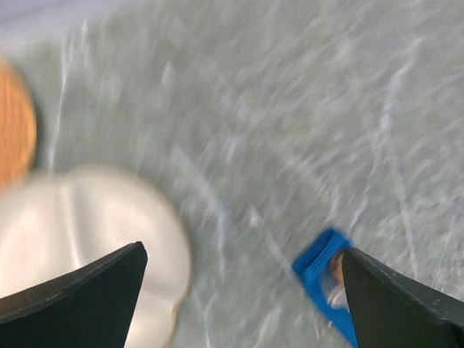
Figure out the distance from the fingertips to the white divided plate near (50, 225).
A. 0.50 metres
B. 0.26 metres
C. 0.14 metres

B.

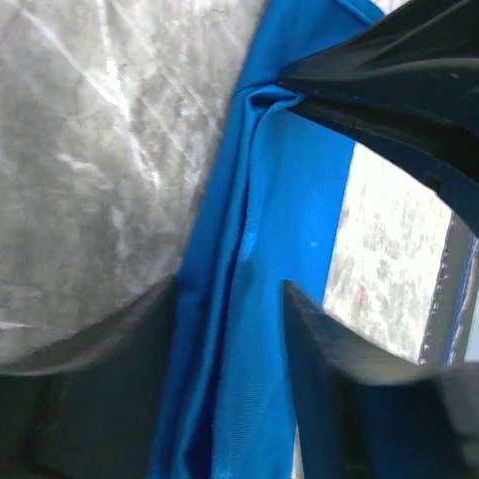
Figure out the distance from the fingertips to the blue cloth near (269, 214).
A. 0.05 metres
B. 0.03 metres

A.

